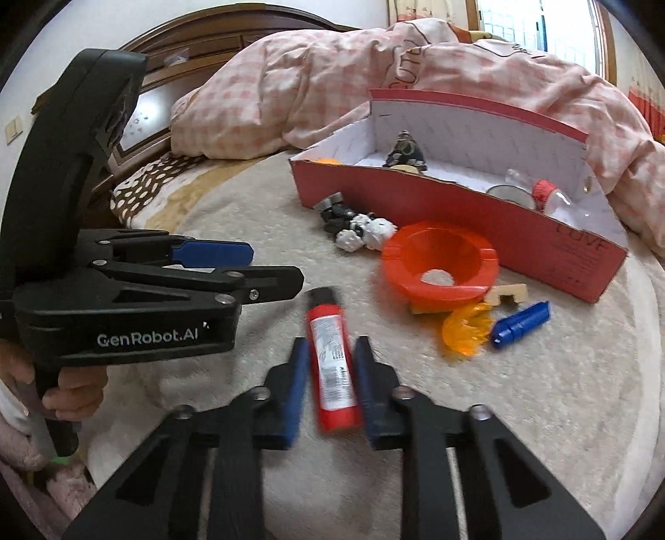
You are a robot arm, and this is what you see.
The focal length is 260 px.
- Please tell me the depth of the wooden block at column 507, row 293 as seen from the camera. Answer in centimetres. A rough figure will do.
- The depth is 12 centimetres.
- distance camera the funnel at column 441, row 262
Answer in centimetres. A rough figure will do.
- I'd say 16 centimetres.
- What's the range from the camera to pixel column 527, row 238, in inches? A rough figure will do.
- 5 inches.
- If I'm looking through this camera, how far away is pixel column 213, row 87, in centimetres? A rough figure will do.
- I'd say 34 centimetres.
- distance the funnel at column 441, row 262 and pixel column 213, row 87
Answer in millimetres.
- approx 490 millimetres
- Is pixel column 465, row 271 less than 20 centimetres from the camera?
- Yes.
